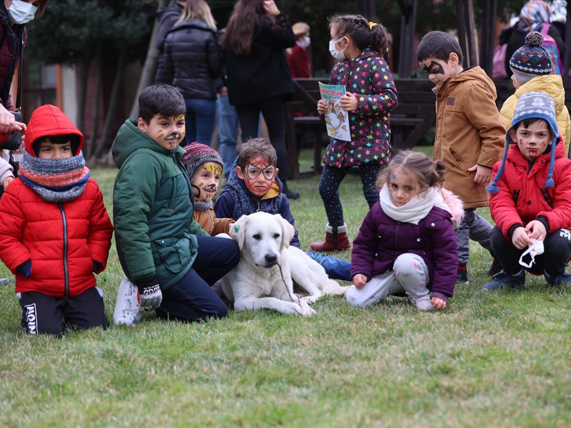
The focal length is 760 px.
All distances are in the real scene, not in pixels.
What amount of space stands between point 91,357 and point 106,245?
0.84 metres

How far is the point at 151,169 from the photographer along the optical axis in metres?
4.21

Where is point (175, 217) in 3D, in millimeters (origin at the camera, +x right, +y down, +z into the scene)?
(-632, 20, 4332)

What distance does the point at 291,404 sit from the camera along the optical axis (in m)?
2.98

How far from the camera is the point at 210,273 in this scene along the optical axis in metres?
4.57

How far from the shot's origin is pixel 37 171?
412cm

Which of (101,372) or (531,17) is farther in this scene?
(531,17)

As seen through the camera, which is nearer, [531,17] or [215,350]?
[215,350]

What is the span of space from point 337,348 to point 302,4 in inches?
581

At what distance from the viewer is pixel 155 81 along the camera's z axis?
8.56 m

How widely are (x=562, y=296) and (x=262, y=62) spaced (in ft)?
16.8

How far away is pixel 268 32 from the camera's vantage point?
27.9ft

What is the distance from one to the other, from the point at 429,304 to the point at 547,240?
0.89 m

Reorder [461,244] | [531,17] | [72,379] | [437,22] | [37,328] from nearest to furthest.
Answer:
[72,379], [37,328], [461,244], [531,17], [437,22]

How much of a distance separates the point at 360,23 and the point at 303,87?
5.09m

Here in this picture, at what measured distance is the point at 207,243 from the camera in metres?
4.52

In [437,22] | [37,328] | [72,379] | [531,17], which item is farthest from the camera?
[437,22]

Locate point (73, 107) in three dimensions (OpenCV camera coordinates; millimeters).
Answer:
(-5895, -2962, 21086)

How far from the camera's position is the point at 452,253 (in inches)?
171

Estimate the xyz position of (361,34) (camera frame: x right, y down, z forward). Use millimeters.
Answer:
(599, -1420, 5962)

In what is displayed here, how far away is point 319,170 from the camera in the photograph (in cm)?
1225

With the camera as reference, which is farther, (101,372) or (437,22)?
(437,22)

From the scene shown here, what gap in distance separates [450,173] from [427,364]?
84.8 inches
